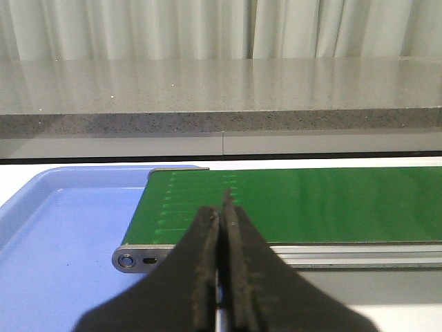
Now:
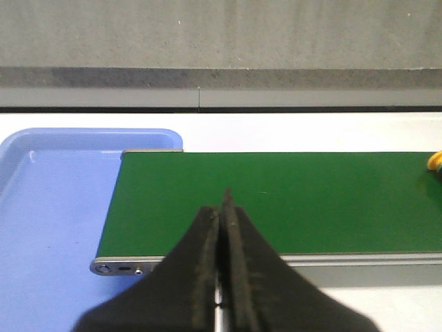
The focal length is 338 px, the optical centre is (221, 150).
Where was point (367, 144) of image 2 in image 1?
hidden
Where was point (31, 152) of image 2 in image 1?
[59, 190]
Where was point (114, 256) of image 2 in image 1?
[138, 249]
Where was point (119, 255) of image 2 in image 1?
[144, 248]
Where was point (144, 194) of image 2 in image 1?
[171, 202]
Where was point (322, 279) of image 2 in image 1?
[373, 298]
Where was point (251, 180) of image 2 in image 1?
[281, 190]
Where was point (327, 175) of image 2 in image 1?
[361, 185]
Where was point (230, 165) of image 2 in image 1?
[258, 180]
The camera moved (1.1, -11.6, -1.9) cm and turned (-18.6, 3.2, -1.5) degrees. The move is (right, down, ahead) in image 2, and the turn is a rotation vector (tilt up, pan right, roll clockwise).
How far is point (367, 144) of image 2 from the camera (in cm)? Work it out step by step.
Same point in image 1: hidden, so can't triangulate
Estimated depth ~ 55.2 cm
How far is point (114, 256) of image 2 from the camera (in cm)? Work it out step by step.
Same point in image 1: (138, 249)
Lens distortion: small
Without the rotation = (138, 249) rotated by (18.6, -3.2, 1.5) degrees = (120, 135)
Shift in y = 135 - 256 = -121 px
Pixels from centre = 135 - 150 = -15 px
Depth = (focal length * move down - pixels from centre * move ahead) / shift = (338 * (-11.6) - (-15) * (-1.9)) / (-121) = (-3920.8 - 28.5) / (-121) = -3949.3 / (-121) = 32.6 cm
